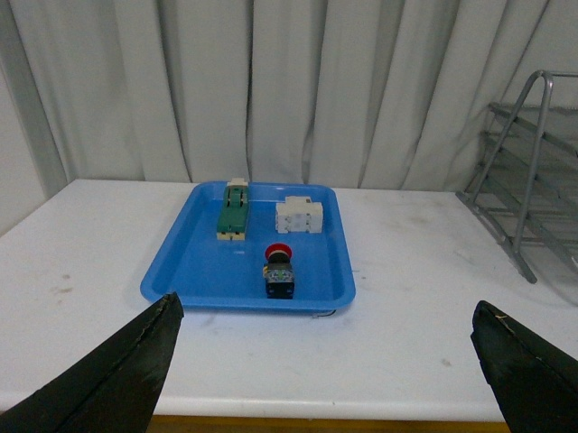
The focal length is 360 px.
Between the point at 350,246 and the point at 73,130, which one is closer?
the point at 350,246

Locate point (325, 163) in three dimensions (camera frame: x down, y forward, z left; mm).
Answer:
(-114, 708, -72)

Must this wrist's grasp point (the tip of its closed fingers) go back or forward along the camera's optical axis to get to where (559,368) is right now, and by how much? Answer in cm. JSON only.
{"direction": "back", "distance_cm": 2.9}

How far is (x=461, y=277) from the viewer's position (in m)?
0.516

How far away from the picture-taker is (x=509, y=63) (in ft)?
1.965

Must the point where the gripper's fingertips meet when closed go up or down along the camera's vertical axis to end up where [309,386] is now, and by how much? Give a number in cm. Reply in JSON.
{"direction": "down", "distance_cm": 14.4}

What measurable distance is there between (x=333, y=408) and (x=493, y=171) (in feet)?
1.695

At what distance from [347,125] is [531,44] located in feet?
1.051

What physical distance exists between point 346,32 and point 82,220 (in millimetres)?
539

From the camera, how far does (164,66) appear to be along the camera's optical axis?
1.999 ft

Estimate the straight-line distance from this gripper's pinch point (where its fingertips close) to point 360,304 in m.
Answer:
0.380

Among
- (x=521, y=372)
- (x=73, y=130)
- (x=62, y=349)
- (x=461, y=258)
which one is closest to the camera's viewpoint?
(x=521, y=372)

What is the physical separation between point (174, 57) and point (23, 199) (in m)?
0.359

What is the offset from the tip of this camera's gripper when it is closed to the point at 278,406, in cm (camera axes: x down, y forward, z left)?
(15.6, 24.2, 1.9)

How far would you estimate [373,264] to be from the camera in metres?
0.535

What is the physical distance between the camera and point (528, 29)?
57.0cm

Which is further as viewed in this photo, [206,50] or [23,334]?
[206,50]

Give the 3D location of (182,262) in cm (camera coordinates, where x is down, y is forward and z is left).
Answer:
(5.9, 52.0, 15.3)

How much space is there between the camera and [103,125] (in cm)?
67.5

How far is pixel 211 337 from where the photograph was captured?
40.8 centimetres

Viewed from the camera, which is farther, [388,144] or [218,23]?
[388,144]

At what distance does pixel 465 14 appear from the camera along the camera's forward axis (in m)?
0.556

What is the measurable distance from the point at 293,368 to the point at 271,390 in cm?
3.4

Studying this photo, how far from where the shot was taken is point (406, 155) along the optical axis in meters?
0.707

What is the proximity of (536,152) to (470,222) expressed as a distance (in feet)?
0.598

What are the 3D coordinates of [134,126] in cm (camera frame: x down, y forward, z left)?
(-17.9, 67.5, 29.1)

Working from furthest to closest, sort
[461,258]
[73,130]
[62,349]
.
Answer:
1. [73,130]
2. [461,258]
3. [62,349]
